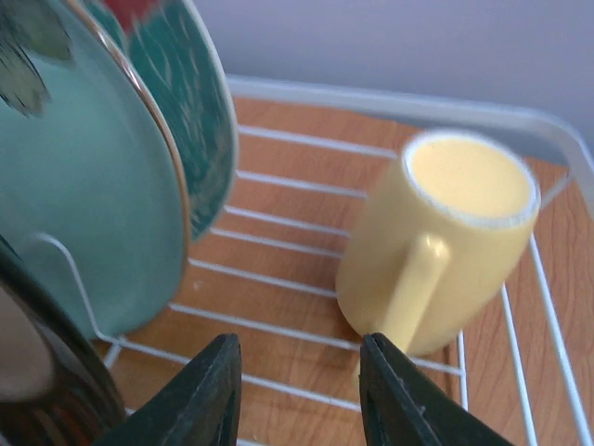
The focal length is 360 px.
If you guide a person facing the camera toward the mint-green plate located at 91,174 by clock directions, with 12 straight ahead, is it closer to 3 o'clock or 9 o'clock?
3 o'clock.
Which way would a fan aimed from the teal flower located at 32,27 at the mug located at 440,236 push the air, left or right as seen by the camera?
Right.
For a loop over y counting down from height-1 in top-left-origin pixel coordinates, which is reached first, the mug located at 440,236 or the teal flower located at 32,27?
The mug.
If every pixel's y is replaced by the image height minus y, which side of the mug located at 440,236 does the teal flower located at 32,27 land on, right or left?
Left.
Which side of the mint-green plate located at 91,174 do I nudge, left or right, so it ends up farther from the middle of the image?
Right.
